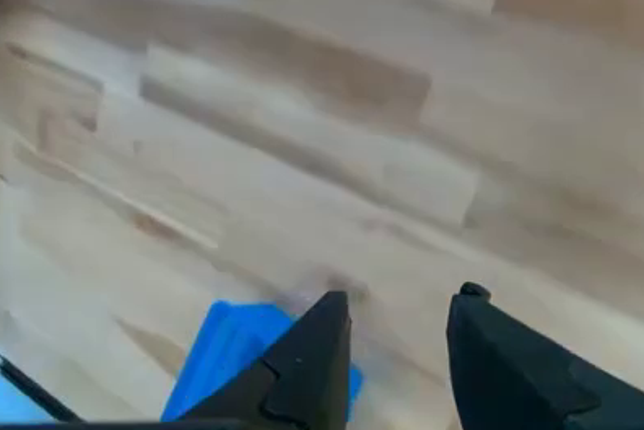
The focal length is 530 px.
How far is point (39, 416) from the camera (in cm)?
53.4
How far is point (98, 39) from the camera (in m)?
0.434
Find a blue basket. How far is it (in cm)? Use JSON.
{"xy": [241, 328], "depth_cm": 33.5}
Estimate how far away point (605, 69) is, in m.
0.281
